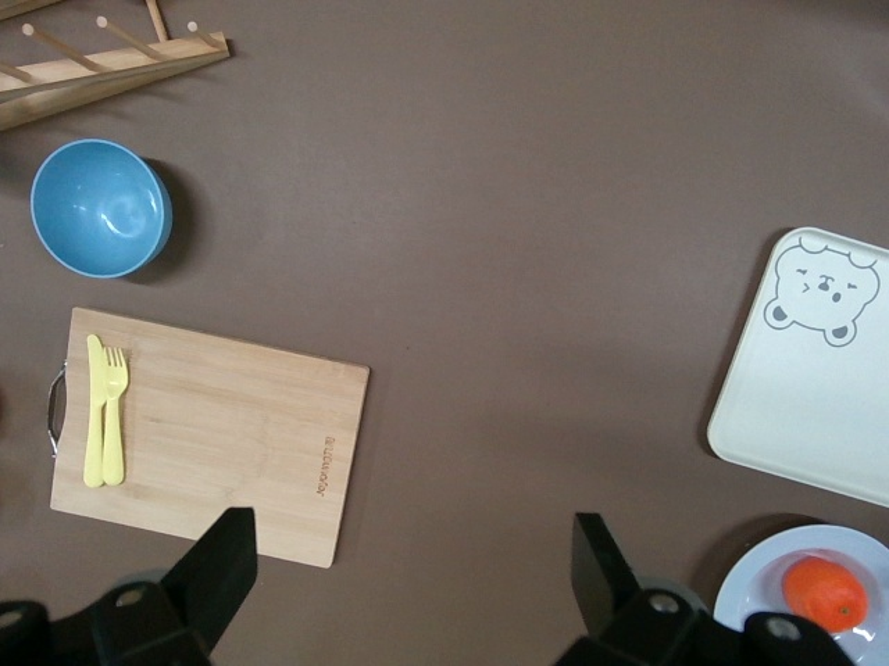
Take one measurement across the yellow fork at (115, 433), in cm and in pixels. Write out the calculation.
Actual size ≈ 15.5 cm
Opposite edges: (114, 485), (117, 349)
Size in pixels = sqrt((117 - 114)^2 + (485 - 349)^2) = 136 px
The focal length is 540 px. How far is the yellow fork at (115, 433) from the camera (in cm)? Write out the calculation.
Depth = focal length * actual size / size in pixels = 540 * 15.5 / 136 = 61.5 cm
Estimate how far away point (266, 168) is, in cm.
57.6
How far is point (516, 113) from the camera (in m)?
0.564
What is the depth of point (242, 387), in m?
0.593
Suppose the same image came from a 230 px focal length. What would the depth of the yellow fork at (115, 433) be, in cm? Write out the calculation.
Depth = focal length * actual size / size in pixels = 230 * 15.5 / 136 = 26.2 cm
